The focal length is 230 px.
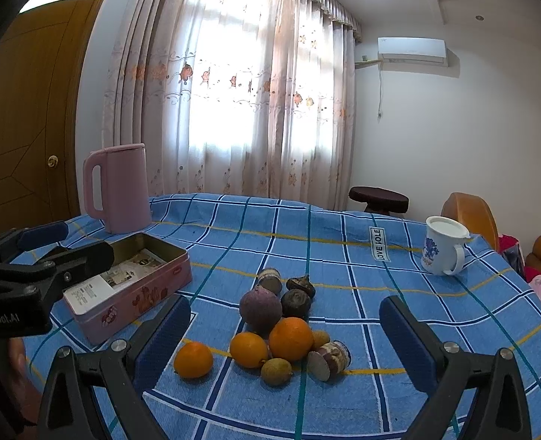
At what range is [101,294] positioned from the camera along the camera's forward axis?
26.8cm

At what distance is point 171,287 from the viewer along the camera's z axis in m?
0.30

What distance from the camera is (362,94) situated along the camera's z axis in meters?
2.27

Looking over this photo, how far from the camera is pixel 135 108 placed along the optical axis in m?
0.89

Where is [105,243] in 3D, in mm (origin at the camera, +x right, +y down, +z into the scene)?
(-101, 13, 113)

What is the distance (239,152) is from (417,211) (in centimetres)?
195.1

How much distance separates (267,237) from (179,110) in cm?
99.2

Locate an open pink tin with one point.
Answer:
(131, 286)

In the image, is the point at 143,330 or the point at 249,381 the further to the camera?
the point at 249,381

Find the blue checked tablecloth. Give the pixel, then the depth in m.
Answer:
(356, 403), 0.146 m

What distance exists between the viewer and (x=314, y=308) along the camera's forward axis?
288 mm

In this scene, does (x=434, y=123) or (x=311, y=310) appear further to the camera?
(x=434, y=123)

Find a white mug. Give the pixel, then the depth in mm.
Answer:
(444,245), 335 mm

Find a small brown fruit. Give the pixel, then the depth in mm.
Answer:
[276,371], 173 mm

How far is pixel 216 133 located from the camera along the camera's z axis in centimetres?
131.9

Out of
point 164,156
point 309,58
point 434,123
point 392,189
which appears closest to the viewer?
point 164,156

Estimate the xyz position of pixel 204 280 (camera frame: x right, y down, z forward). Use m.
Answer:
(-0.105, 0.093, 0.340)

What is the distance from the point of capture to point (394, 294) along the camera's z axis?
0.30 m

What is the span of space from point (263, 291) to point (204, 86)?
4.256 ft

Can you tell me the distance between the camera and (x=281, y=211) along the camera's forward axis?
536mm

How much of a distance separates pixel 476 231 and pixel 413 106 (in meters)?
1.71

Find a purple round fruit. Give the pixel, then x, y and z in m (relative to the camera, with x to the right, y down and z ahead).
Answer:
(260, 309), at (-0.011, 0.095, 0.233)
